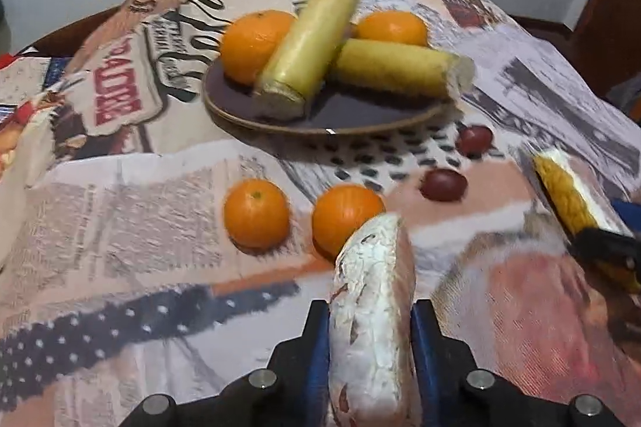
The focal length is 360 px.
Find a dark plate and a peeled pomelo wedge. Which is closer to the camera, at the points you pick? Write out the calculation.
Dark plate: pixel (350, 116), depth ≈ 23.3 cm
Peeled pomelo wedge: pixel (373, 329), depth ≈ 10.1 cm
Depths: 10.1 < 23.3
Closer to the camera: peeled pomelo wedge
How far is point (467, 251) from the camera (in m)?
0.184
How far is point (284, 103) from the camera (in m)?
0.198
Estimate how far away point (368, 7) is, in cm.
40.0
